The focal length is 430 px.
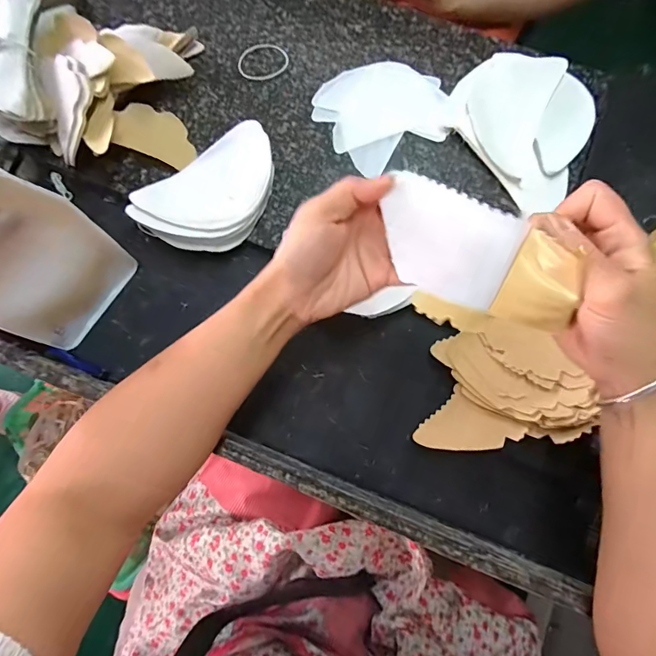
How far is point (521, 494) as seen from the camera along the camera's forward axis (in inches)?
15.65

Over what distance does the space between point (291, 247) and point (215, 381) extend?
0.100 meters

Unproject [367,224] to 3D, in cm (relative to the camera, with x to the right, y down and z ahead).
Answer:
(2.7, -6.9, 28.6)

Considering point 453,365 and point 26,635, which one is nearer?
point 26,635

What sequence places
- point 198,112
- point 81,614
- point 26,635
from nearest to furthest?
1. point 26,635
2. point 81,614
3. point 198,112

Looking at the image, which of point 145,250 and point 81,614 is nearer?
point 81,614

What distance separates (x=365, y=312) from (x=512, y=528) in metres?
0.242

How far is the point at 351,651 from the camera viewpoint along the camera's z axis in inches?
15.64

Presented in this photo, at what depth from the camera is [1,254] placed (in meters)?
0.326

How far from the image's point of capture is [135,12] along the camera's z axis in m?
0.494

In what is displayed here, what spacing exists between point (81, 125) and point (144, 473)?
0.347 meters

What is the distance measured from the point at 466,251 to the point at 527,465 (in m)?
0.244

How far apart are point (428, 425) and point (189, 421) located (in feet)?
0.740

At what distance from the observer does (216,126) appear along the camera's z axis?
0.472m

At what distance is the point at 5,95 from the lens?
0.410m

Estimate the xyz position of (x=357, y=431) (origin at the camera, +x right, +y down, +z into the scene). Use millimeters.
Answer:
(29, 101, 418)

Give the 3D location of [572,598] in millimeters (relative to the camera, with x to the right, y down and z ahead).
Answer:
(172, 190, 302)

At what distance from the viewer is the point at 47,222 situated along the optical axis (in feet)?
1.141

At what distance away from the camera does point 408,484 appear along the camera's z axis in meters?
0.407

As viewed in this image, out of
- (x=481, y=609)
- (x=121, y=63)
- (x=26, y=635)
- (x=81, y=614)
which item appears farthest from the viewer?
(x=121, y=63)

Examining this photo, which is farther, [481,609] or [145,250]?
[145,250]

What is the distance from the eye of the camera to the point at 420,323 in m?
0.435

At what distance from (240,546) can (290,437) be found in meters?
0.106
